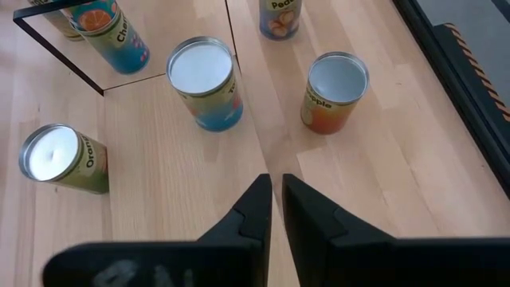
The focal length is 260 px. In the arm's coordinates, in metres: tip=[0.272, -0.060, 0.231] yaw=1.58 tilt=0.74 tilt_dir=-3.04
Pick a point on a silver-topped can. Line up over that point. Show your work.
Silver-topped can: at (201, 75)
Going straight down, the gripper lands at: (277, 227)
Offset right in the image ≈ -0.069 m
Offset up in the image ≈ 0.133 m
Image right, in the arm's axes = (cos(yaw), sin(yaw)) = (cos(1.58), sin(1.58)) = (-0.009, 1.000)
Image up, in the arm's axes = (-sin(yaw), cos(yaw)) = (-1.000, -0.009)
Move = offset right * image right + offset up * image up = -0.069 * (-0.009, 1.000) + 0.133 * (-1.000, -0.009) = (-0.132, -0.070) m
New position = tip + move = (0.272, -0.060) + (-0.132, -0.070) = (0.140, -0.130) m
Distance to move = sqrt((-0.132)^2 + (-0.070)^2) = 0.149 m
Lined up before the move (within 0.02 m)? 0.149 >= 0.02, so no
